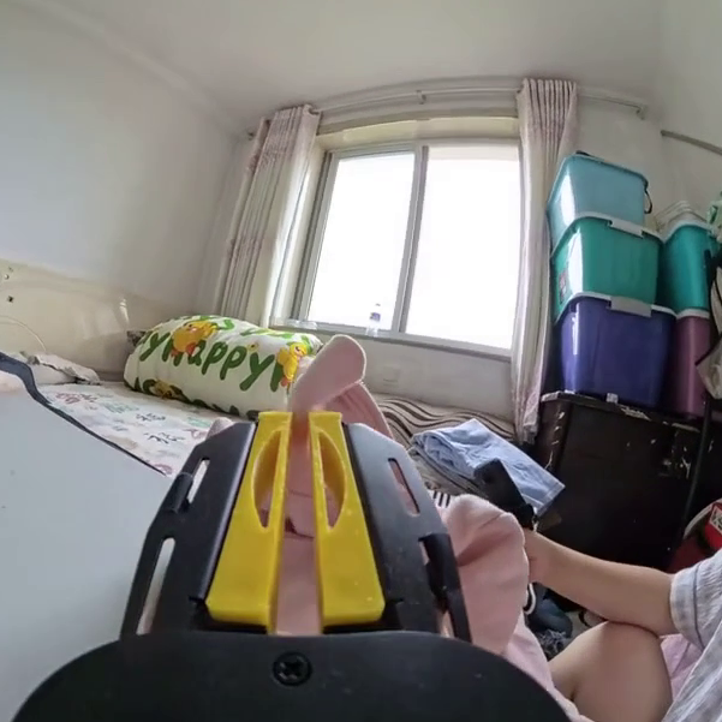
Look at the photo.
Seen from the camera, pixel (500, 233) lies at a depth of 207.4 centimetres.
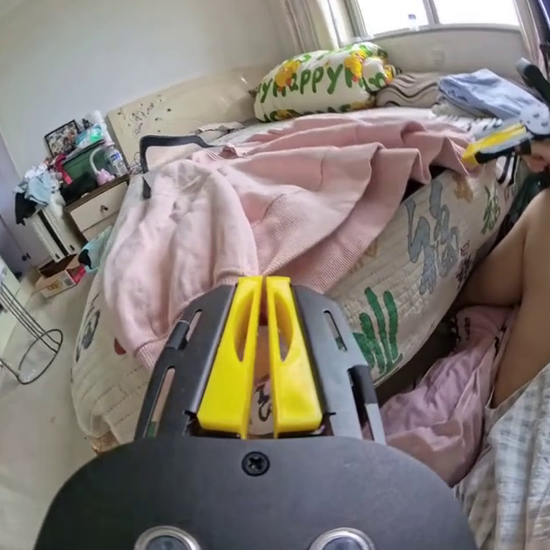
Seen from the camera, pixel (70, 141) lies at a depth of 159.3 centimetres.
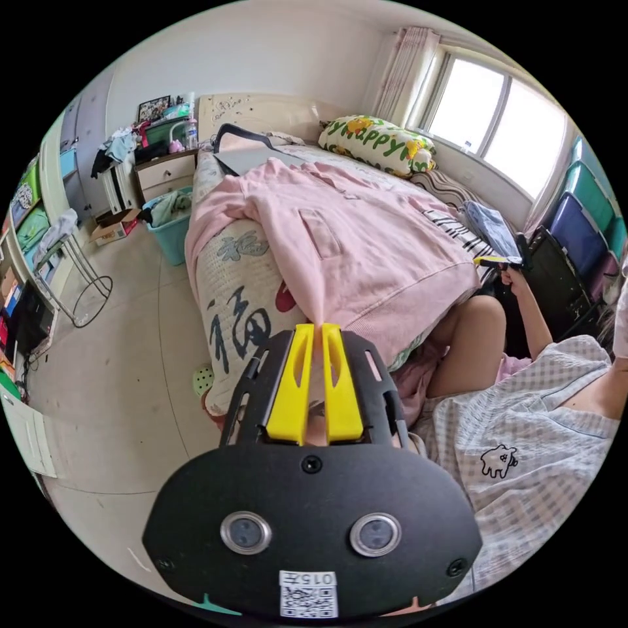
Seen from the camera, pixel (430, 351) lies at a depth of 63.7 centimetres.
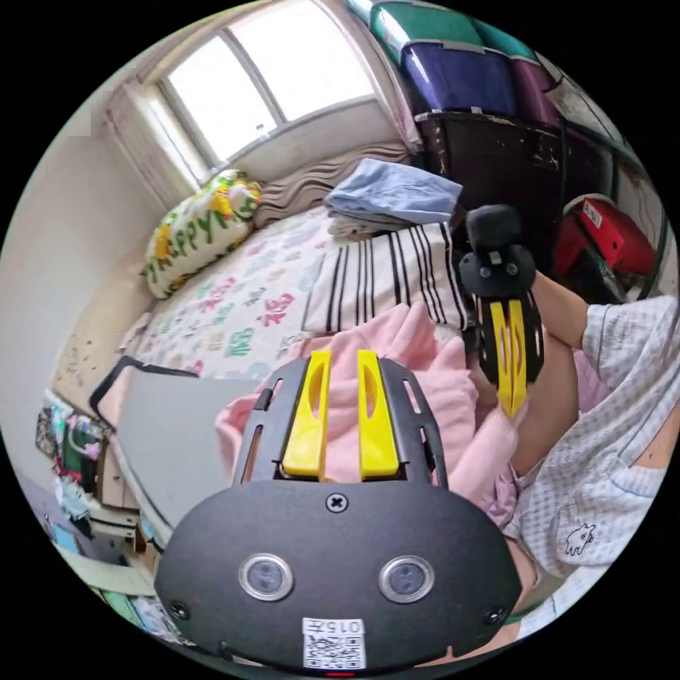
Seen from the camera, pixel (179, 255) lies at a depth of 101.2 centimetres.
